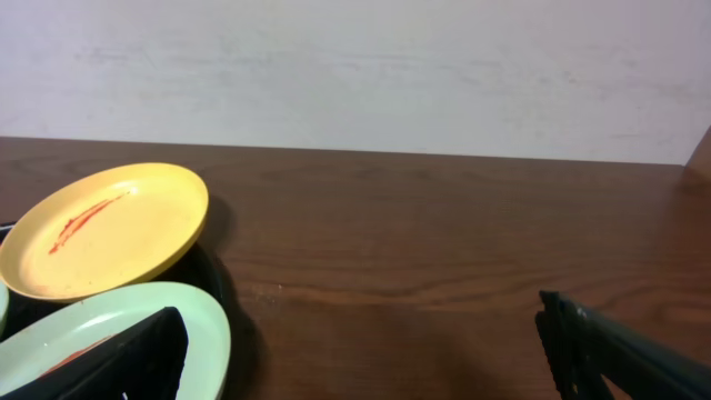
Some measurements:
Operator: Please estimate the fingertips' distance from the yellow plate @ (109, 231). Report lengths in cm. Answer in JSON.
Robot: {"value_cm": 36.1}
